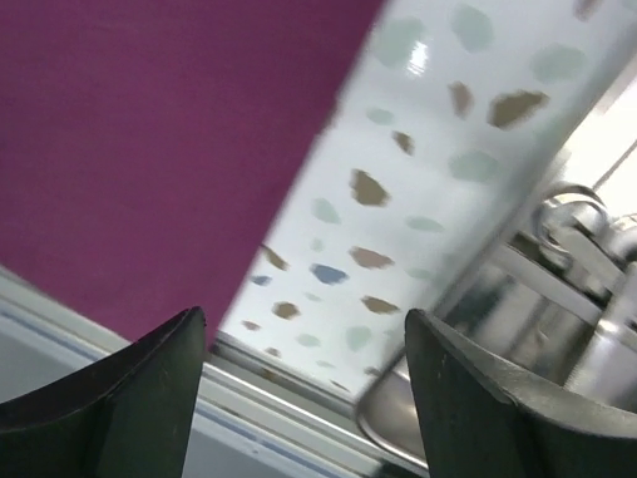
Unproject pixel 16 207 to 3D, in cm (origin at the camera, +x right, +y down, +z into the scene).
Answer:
(-19.0, -2.0, 30.6)

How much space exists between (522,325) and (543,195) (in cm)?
7.3

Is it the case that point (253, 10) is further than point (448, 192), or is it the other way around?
point (448, 192)

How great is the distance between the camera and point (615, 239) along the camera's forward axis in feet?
0.649

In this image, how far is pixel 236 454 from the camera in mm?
402

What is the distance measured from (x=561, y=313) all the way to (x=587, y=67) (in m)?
0.110

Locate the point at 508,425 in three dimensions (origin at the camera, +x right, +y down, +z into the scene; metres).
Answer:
(0.028, 0.028, 0.072)

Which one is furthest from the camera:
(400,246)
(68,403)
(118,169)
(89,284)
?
(89,284)

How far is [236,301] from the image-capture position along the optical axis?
29.5 cm

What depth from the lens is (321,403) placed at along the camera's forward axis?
33.1 cm

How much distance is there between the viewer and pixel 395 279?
0.249 m

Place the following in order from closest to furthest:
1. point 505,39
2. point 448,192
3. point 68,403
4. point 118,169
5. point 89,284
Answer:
point 68,403, point 505,39, point 448,192, point 118,169, point 89,284

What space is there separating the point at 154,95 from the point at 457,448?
19.8 cm

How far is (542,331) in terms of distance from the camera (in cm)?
23.6

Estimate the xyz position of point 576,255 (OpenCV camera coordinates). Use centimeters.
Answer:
(10.5, 0.7, 20.2)

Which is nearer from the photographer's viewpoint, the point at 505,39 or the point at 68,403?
the point at 68,403

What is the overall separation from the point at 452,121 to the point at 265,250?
11.8 cm

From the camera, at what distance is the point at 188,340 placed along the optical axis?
12.7 cm

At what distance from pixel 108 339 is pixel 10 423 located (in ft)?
1.091

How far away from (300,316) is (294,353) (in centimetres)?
3.4

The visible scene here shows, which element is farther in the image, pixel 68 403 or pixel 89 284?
pixel 89 284

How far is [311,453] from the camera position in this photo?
14.55 inches

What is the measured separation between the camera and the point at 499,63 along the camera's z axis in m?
0.178
